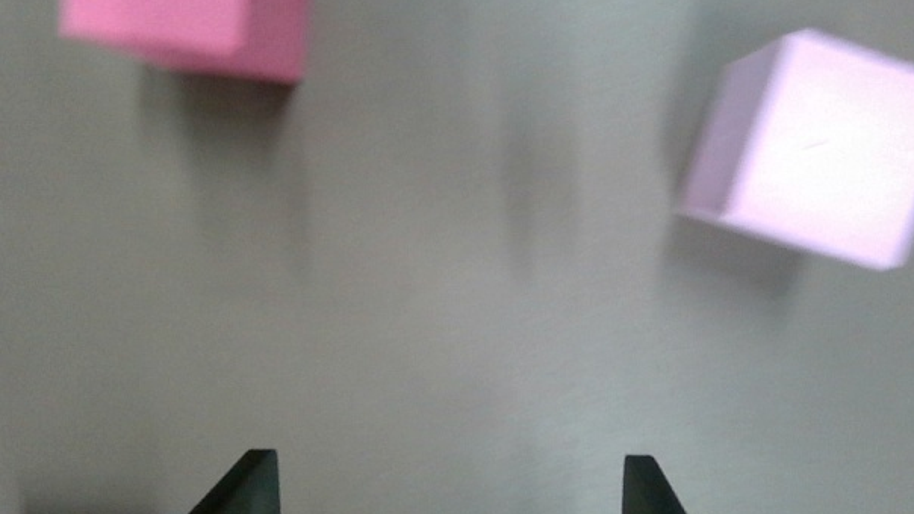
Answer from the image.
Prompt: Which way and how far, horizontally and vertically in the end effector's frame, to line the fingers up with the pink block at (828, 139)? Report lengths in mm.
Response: 122 mm to the right, 100 mm up

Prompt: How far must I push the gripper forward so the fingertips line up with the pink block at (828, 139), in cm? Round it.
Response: approx. 4 cm

